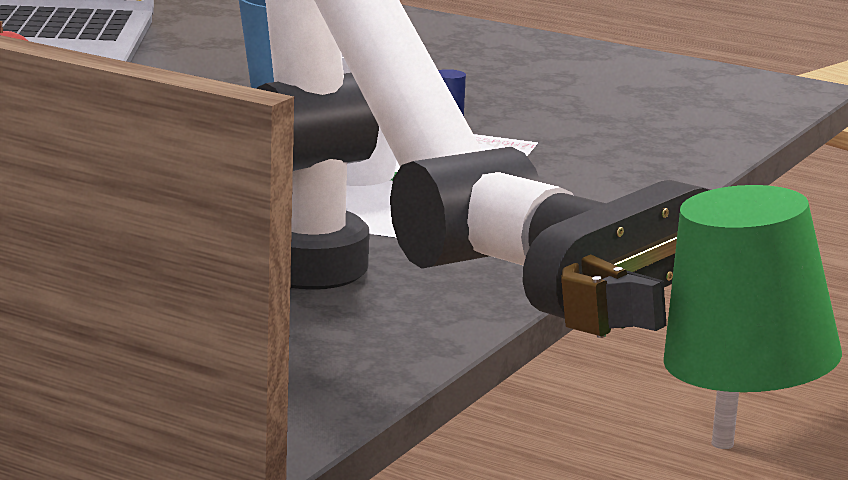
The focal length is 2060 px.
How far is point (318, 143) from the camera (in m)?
1.366
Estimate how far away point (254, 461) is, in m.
1.072
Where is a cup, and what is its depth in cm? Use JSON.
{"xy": [749, 293], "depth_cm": 98.9}
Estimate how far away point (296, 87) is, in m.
1.369
